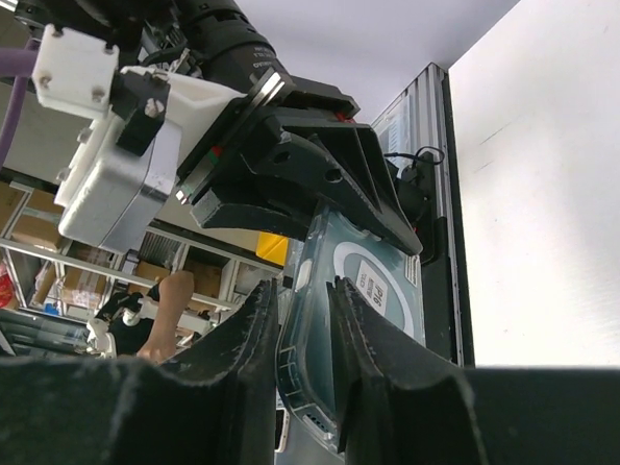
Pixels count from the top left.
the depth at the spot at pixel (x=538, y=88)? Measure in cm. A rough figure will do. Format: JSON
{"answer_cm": 49}
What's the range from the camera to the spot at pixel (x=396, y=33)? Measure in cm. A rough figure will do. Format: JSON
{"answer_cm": 69}
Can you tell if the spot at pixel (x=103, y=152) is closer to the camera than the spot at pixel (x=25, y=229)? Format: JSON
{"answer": true}
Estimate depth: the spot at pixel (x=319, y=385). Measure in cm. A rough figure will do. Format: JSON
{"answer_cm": 12}
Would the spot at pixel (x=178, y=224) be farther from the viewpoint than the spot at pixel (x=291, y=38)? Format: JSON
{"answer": true}
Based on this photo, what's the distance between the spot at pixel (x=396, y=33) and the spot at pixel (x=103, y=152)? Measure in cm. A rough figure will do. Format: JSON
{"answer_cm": 69}
